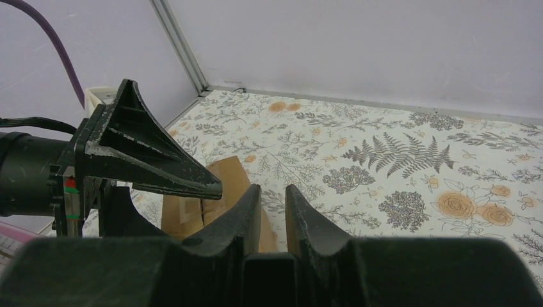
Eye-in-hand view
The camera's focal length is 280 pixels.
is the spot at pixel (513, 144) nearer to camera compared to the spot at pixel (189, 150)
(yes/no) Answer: yes
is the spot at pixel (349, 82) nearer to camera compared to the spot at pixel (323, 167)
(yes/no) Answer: no
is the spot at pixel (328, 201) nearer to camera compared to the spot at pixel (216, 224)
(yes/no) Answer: no
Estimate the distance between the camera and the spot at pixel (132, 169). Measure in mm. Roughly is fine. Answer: The distance between the lens and the spot at pixel (132, 169) is 158 millimetres.
